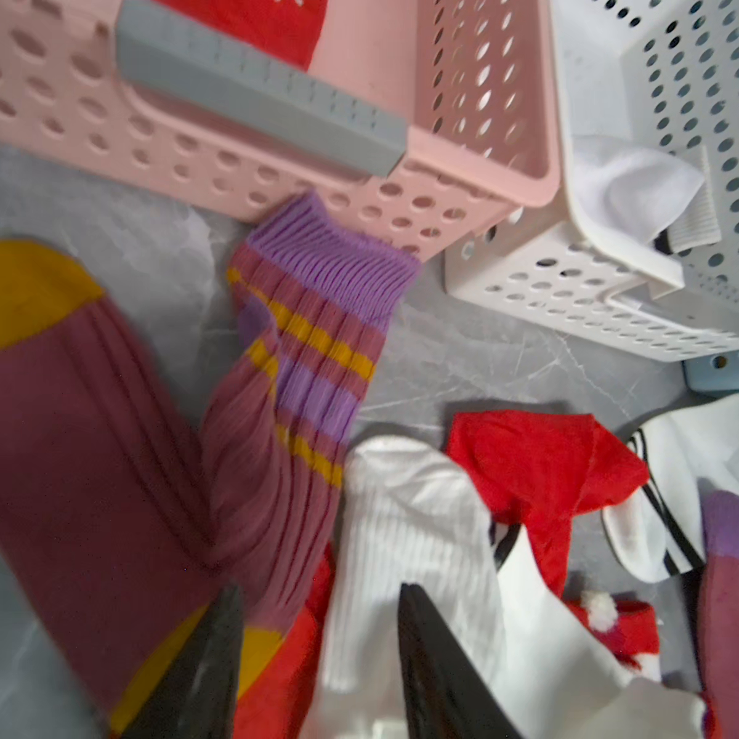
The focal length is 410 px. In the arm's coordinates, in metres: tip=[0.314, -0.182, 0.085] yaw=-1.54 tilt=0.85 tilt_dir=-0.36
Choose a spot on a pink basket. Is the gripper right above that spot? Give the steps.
Pink basket: pixel (24, 55)
Spot straight below the gripper: (286, 584)
Offset right in the image ≈ -0.087 m
Offset up in the image ≈ 0.135 m
Image right, in the arm's axes = (cos(yaw), sin(yaw)) = (cos(-1.54), sin(-1.54)) = (0.031, -1.000)
Image up, in the arm's axes = (-sin(yaw), cos(yaw)) = (1.000, 0.031)
Move = offset right × image right + offset up × image up = -0.087 × (0.031, -1.000) + 0.135 × (1.000, 0.031) = (0.132, 0.091) m
New position = tip + move = (0.314, -0.182) + (0.132, 0.091) = (0.446, -0.091) m
Distance to move = √(0.132² + 0.091²) = 0.160 m
Lined up (within 0.02 m)? 0.160 ≥ 0.02, so no
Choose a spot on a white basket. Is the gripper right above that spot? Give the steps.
White basket: pixel (674, 83)
Spot straight below the gripper: (286, 584)
Offset right in the image ≈ 0.302 m
Offset up in the image ≈ 0.315 m
Image right, in the arm's axes = (cos(yaw), sin(yaw)) = (cos(-1.54), sin(-1.54)) = (0.031, -1.000)
Image up, in the arm's axes = (-sin(yaw), cos(yaw)) = (1.000, 0.031)
Move = offset right × image right + offset up × image up = 0.302 × (0.031, -1.000) + 0.315 × (1.000, 0.031) = (0.324, -0.292) m
New position = tip + move = (0.314, -0.182) + (0.324, -0.292) = (0.638, -0.474) m
Distance to move = √(0.324² + (-0.292)²) = 0.436 m
Lined up (within 0.02 m)? 0.436 ≥ 0.02, so no
